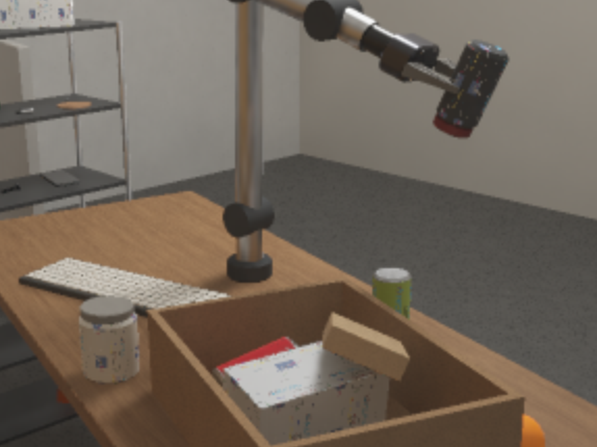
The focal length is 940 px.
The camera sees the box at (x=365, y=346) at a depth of 1.06 meters.
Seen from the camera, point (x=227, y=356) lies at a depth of 1.32 meters.
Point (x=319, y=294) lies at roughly 1.36 meters from the camera.
